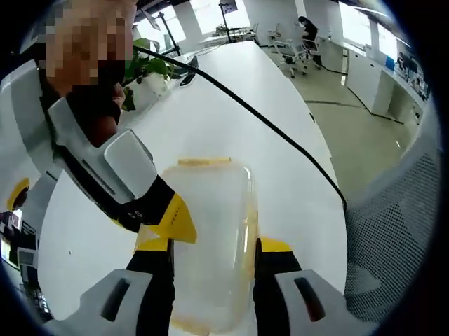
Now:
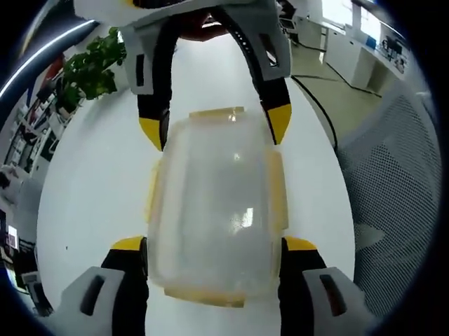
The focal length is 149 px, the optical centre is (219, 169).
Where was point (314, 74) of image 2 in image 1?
[334, 100]
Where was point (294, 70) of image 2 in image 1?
[314, 96]
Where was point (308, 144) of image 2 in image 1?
[315, 203]
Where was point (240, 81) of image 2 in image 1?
[256, 120]
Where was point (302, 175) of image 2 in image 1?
[301, 237]
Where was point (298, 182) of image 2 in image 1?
[296, 244]
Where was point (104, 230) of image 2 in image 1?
[109, 250]
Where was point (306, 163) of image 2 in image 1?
[309, 225]
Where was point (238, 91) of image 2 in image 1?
[252, 133]
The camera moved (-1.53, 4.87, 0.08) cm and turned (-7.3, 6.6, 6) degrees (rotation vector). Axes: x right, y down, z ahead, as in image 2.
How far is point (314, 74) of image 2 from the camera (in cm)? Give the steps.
Same point in image 1: (334, 100)
Lens distortion: too large to triangulate
Depth ≈ 148.4 cm
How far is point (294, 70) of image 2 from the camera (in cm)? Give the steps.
Same point in image 1: (314, 96)
Lens distortion: too large to triangulate
Depth ≈ 158.1 cm
